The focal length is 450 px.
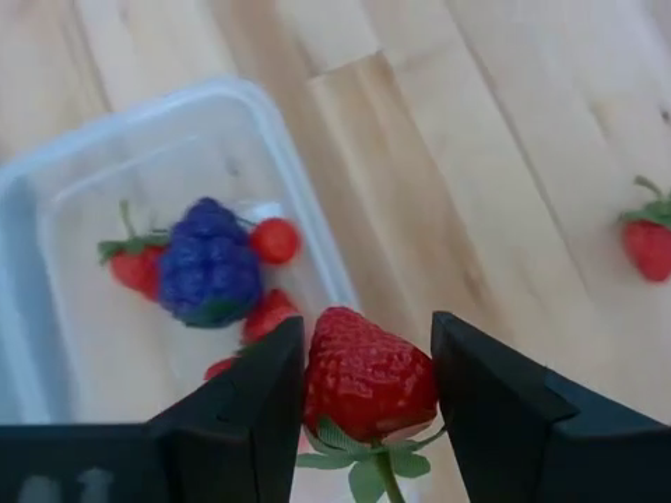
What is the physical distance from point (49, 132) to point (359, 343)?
25.3 centimetres

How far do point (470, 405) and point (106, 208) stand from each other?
0.772 ft

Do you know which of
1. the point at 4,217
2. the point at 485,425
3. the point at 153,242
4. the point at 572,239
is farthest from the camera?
the point at 572,239

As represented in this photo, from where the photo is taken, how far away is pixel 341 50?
0.840ft

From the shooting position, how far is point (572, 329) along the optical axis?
0.756 ft

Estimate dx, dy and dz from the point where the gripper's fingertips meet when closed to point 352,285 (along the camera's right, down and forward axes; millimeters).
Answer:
(2, -2, 130)

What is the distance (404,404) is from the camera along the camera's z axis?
0.298ft

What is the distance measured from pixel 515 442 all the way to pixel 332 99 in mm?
219

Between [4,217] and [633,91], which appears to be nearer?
[4,217]

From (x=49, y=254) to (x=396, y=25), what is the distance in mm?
235

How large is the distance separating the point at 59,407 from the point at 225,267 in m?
0.13

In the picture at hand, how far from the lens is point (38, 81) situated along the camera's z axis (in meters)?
0.27

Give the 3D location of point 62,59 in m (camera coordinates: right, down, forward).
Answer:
(-0.164, -0.115, 0.265)

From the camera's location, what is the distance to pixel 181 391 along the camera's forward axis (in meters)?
0.24

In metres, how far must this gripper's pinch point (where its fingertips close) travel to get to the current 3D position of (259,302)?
0.11

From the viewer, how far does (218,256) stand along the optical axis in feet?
0.65

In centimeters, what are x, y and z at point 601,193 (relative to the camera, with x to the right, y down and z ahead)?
(13.9, -3.0, 23.8)

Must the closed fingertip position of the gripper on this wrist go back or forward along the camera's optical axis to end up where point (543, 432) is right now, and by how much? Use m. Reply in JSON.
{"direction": "back", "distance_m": 0.050}

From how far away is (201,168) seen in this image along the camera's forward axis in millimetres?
252

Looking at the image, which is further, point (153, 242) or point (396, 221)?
point (396, 221)

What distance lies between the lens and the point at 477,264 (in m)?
0.24

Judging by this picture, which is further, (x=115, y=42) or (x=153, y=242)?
(x=115, y=42)

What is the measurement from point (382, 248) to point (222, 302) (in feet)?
0.29

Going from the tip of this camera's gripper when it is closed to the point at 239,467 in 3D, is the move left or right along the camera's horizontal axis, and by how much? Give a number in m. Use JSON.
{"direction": "left", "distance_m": 0.019}

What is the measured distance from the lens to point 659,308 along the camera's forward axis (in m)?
0.23

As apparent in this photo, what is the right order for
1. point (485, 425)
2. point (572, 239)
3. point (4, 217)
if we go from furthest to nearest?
point (572, 239)
point (4, 217)
point (485, 425)

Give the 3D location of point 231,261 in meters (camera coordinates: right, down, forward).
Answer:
(-0.046, 0.005, 0.199)
